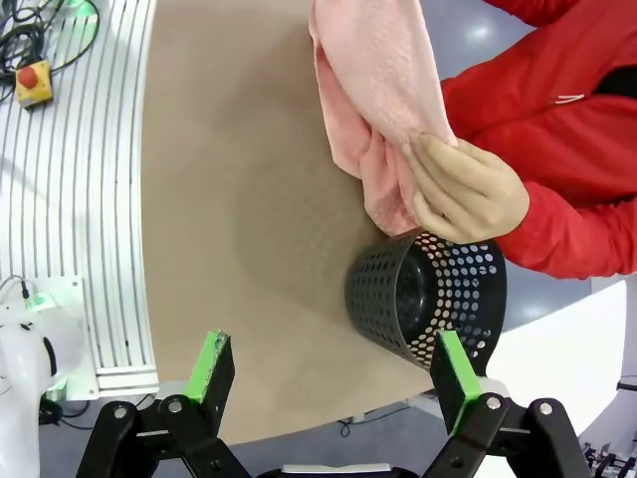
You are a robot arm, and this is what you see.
Next: the surface at <153, 339> or the basket located at <429, 294>, which is closer to the camera? The surface at <153, 339>
How far is the red emergency button located at <29, 79> from me, looking through this camera? Roughly is fine. Write numbers in words. Forty-seven centimetres
From the basket located at <429, 294>, how far is the surface at <91, 74>? Roughly is fine. Write numbers in words. Eighty-six centimetres
